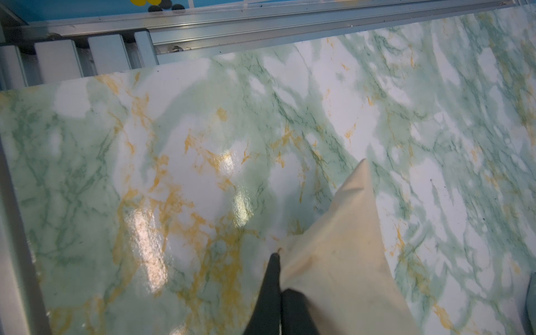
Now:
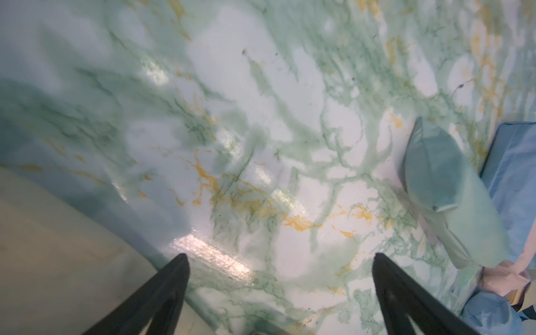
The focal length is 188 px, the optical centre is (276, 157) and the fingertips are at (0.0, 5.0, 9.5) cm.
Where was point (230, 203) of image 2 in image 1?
[406, 266]
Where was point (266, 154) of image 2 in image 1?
[431, 243]
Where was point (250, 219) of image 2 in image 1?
[414, 288]
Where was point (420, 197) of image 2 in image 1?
out of view
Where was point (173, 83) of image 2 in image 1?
[401, 182]
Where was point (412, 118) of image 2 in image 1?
[527, 271]
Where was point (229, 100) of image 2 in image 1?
[420, 200]
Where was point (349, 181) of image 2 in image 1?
[481, 301]
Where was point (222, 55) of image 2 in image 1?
[422, 177]
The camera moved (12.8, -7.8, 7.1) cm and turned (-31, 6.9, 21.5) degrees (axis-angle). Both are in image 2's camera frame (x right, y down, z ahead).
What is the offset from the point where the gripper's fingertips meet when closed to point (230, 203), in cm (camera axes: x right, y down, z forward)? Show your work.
Match in image 1: (406, 266)
Lens distortion: small
Without the rotation = (406, 266) rotated by (31, -6.9, -21.5) degrees = (375, 111)
Disparity in x = 375 - 230 = 145 px
Pixels from centre = 375 - 276 = 99 px
Depth = (focal length * move right - pixels from centre * move ahead) / disparity = (188 * 12.8 - 99 * 7.1) / 145 = (2406.4 - 702.9) / 145 = 1703.5 / 145 = 11.7 cm
Right of the camera ≈ -2.9 cm
Down from the camera ≈ 2.7 cm
From the fingertips = (right, down, depth) - fingertips = (-2.9, 2.7, 11.7) - (0.0, 5.0, 9.5) = (-2.9, -2.3, 2.2) cm
If I closed now, would that point be between the fingertips? no
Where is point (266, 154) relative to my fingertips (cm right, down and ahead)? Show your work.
Match in image 1: (431, 243)
Lens distortion: small
Without the rotation = (431, 243) rotated by (31, -6.9, -21.5) degrees = (395, 84)
Disparity in x = 395 - 266 = 129 px
Pixels from centre = 395 - 276 = 119 px
Depth = (focal length * move right - pixels from centre * move ahead) / disparity = (188 * 12.8 - 119 * 7.1) / 129 = (2406.4 - 844.9) / 129 = 1561.5 / 129 = 12.1 cm
Right of the camera = (x - centre x) * depth / focal length = (266 - 276) * 12.1 / 188 = -0.6 cm
Down from the camera = (y - centre y) * depth / focal length = (154 - 157) * 12.1 / 188 = -0.2 cm
From the fingertips = (right, down, depth) - fingertips = (-0.6, -0.2, 12.1) - (0.0, 5.0, 9.5) = (-0.6, -5.2, 2.6) cm
If I closed now, would that point be between the fingertips? no
